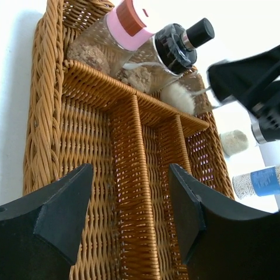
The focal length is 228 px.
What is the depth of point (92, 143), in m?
0.265
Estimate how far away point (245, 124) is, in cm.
73.4
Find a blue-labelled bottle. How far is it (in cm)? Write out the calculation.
Position in the image: (276, 178)
Edges: (272, 167), (278, 193)
Span in the image = √((278 − 272)² + (193 − 167)²) = 27 px
Physical span ≈ 5.6 cm
Depth = focal length × physical span / span in the image = 228 × 5.6 / 27 = 47.3 cm
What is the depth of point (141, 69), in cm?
28.8
